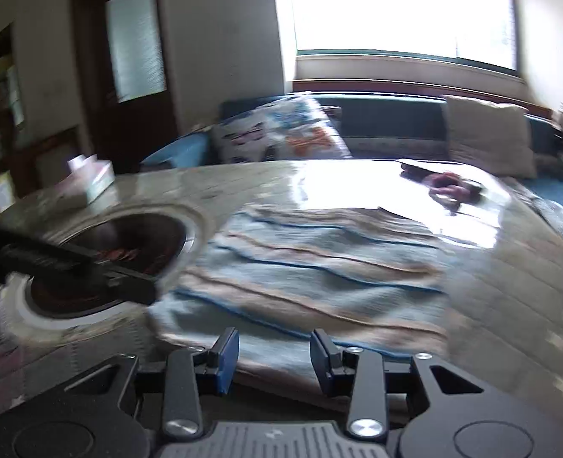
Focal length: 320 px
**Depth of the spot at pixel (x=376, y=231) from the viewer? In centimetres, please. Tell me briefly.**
Depth: 28.8 cm.

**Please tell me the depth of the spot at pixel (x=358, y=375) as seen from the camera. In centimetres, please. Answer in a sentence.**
The camera is 7.5 cm from the spot at pixel (x=358, y=375).

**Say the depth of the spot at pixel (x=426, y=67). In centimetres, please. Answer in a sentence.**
It's about 212.7 cm away.

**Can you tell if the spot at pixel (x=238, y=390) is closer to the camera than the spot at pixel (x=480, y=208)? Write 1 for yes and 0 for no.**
1

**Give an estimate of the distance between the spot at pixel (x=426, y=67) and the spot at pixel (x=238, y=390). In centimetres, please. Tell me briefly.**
Roughly 270.4 cm.

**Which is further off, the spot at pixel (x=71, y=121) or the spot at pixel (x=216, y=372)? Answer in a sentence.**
The spot at pixel (x=71, y=121) is further.

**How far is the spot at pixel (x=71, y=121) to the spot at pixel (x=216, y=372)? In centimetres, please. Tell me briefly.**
Best guess: 283.4 cm.

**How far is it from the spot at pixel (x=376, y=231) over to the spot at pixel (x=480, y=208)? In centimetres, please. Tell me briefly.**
21.9 cm or so.

